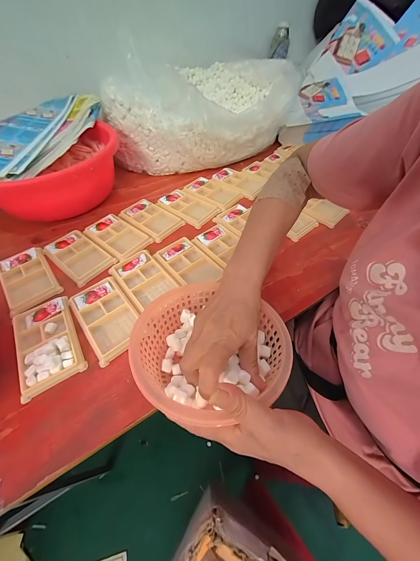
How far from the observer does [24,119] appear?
51.5 cm

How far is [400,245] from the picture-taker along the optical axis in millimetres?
216

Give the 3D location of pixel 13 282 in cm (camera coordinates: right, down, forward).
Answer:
(-33.7, 0.3, 38.2)

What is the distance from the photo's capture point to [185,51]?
2.683ft

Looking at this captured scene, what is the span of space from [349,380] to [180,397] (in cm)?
17.8

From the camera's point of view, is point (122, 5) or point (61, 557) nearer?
point (122, 5)

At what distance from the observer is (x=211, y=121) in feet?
1.69

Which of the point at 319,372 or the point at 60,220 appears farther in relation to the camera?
the point at 60,220

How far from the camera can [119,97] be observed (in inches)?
20.44

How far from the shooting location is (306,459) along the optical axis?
17.3 centimetres

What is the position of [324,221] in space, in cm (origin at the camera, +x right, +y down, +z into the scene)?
(24.1, -12.4, 46.7)

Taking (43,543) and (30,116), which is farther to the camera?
(43,543)

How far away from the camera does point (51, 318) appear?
1.110 feet

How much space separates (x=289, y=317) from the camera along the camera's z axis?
13.65 inches

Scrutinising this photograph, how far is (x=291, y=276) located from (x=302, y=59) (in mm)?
1173

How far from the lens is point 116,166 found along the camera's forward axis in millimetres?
641

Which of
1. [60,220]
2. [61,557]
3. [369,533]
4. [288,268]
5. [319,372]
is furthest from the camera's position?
[61,557]

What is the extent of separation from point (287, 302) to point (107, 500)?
0.84 m

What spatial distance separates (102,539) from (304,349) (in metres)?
0.83

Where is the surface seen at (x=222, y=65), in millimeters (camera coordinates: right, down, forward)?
(39, -651, 676)

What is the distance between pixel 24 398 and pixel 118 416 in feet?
0.40

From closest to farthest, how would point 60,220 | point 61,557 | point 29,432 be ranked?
point 29,432
point 60,220
point 61,557

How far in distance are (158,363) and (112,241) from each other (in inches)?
11.10
